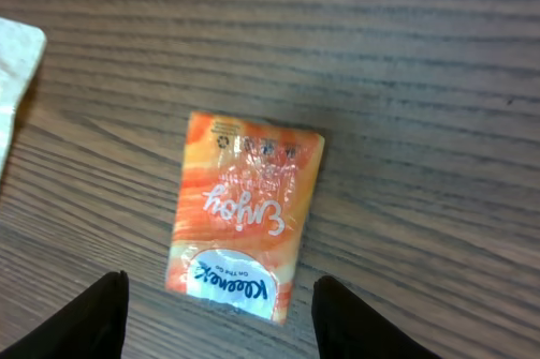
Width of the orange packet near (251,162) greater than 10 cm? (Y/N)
N

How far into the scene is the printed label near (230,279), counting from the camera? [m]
around 0.134 m

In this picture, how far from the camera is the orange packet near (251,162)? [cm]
around 12.8 cm

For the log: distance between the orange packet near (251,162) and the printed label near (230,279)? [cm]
around 4.6 cm

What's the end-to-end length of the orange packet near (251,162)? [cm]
around 7.1 cm

